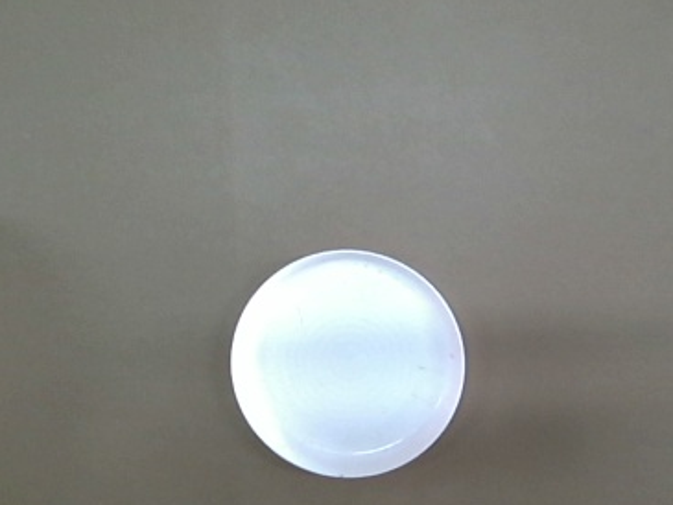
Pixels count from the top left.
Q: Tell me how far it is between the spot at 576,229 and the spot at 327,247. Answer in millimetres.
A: Approx. 200 millimetres.
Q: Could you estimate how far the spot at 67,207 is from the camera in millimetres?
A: Approx. 596 millimetres.
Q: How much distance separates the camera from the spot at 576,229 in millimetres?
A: Approx. 559 millimetres.
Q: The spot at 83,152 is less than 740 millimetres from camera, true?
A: Yes.
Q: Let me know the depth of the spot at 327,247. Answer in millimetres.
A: Approx. 578 millimetres.
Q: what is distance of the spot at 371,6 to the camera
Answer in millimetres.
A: Approx. 565 millimetres.
